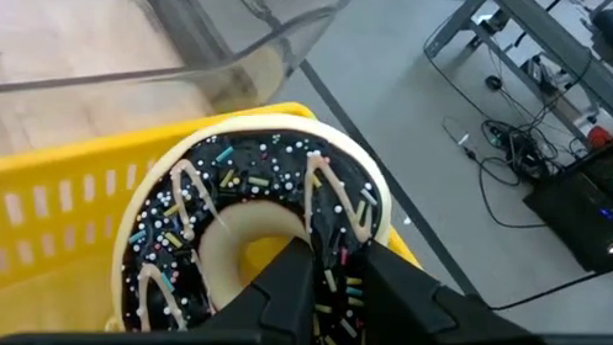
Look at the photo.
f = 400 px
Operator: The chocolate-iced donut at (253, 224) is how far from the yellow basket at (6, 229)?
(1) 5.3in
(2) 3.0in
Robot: 2
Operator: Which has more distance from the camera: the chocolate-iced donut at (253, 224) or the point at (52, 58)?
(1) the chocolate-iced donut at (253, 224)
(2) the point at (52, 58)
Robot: 2
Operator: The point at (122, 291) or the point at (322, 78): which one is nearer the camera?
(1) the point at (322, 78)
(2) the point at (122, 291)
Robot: 2
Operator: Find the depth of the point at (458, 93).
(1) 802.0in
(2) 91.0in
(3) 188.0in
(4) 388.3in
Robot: 2
